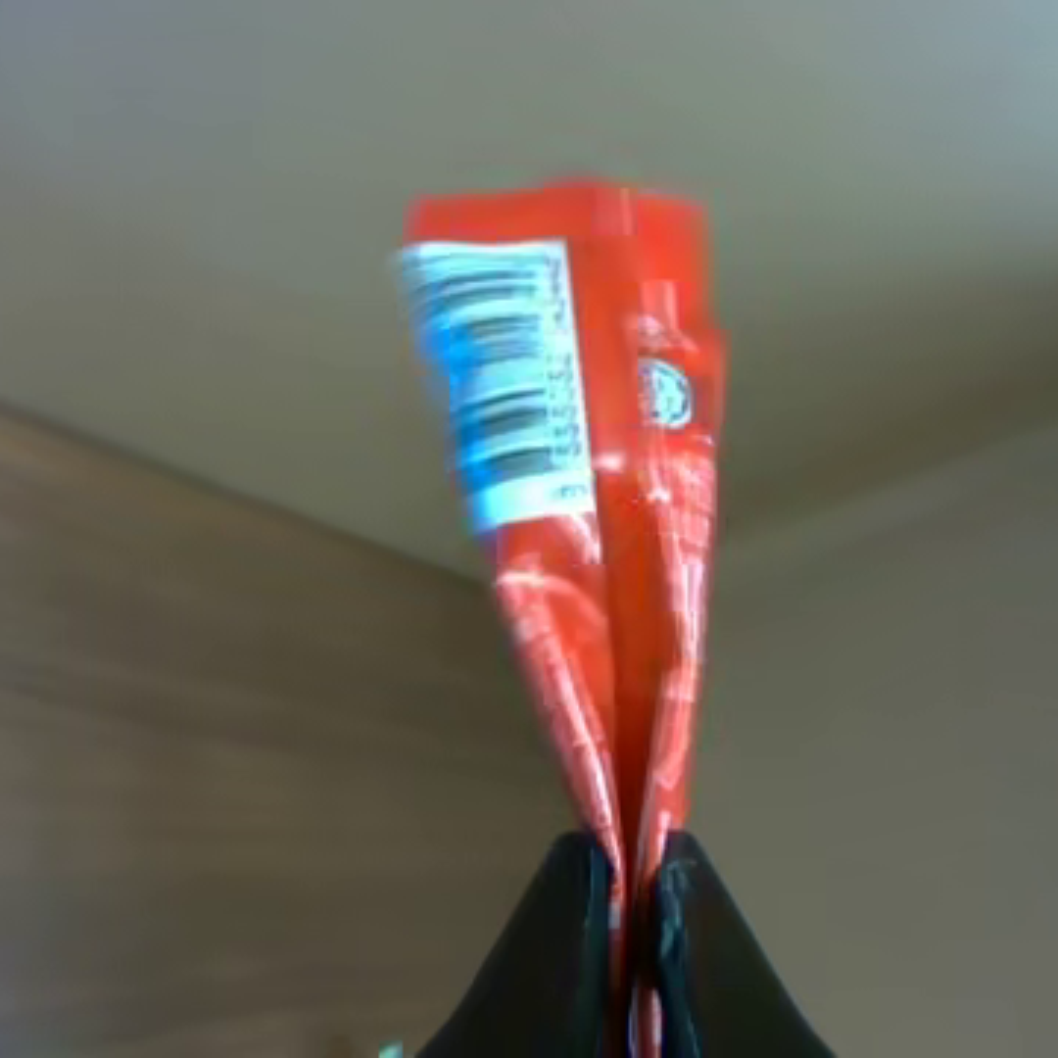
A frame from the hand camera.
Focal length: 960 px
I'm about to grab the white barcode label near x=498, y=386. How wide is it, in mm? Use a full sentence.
The span of the white barcode label near x=498, y=386 from edge to edge is 14 millimeters.
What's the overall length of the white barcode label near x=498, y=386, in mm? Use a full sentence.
A ruler laid along the white barcode label near x=498, y=386 would read about 29 millimeters.
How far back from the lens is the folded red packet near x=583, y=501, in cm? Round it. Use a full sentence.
Relative to the camera, the folded red packet near x=583, y=501 sits at a depth of 9 centimeters.
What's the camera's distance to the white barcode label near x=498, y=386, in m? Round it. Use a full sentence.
Measured from the camera, the white barcode label near x=498, y=386 is 0.10 meters away.
